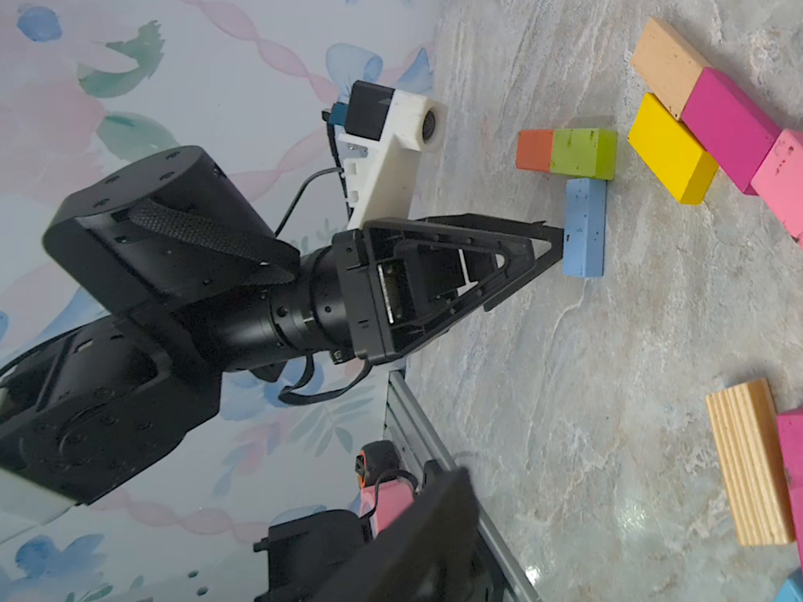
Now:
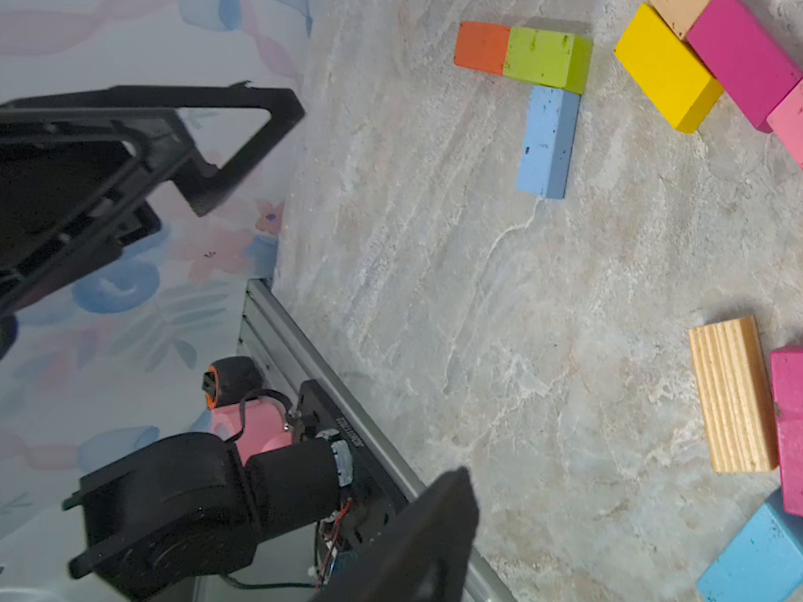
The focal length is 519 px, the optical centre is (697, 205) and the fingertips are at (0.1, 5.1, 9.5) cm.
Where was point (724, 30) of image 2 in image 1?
[709, 106]
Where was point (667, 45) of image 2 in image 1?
[667, 126]
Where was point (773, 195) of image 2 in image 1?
[771, 255]
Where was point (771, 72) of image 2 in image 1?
[751, 138]
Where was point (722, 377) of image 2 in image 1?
[737, 443]
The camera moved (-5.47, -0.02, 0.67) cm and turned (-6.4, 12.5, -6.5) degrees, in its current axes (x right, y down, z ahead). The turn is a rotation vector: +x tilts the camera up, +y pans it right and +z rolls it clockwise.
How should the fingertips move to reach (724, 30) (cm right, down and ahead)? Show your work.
In image 1: (709, 106)
Lens distortion: small
With the camera's turn undone = (709, 106) rotated by (6.4, -12.5, 6.5) degrees = (609, 38)
Disparity in x = 609 − 724 = -115 px
Pixels from centre = 609 − 697 = -88 px
Depth = (focal length × move right − pixels from centre × move ahead) ÷ disparity = (519 × (-5.47) − (-88) × 0.67) ÷ (-115) = (-2838.93 − (-58.96)) ÷ (-115) = -2779.97 ÷ (-115) = 24.2 cm
Right of the camera ≈ 1.3 cm
Down from the camera ≈ -7.6 cm
Offset = (right, down, depth) − fingertips = (1.3, -7.6, 24.2) − (0.1, 5.1, 9.5) = (1.2, -12.7, 14.7) cm
If I closed now, would that point be between the fingertips? no
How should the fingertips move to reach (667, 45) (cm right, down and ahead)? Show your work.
In image 1: (667, 126)
Lens distortion: small
With the camera's turn undone = (667, 126) rotated by (6.4, -12.5, 6.5) degrees = (561, 52)
Disparity in x = 561 − 667 = -106 px
Pixels from centre = 561 − 697 = -136 px
Depth = (focal length × move right − pixels from centre × move ahead) ÷ disparity = (519 × (-5.47) − (-136) × 0.67) ÷ (-106) = (-2838.93 − (-91.12)) ÷ (-106) = -2747.81 ÷ (-106) = 25.9 cm
Right of the camera ≈ -1.5 cm
Down from the camera ≈ -7.5 cm
Offset = (right, down, depth) − fingertips = (-1.5, -7.5, 25.9) − (0.1, 5.1, 9.5) = (-1.6, -12.6, 16.4) cm
If I closed now, would that point be between the fingertips? no
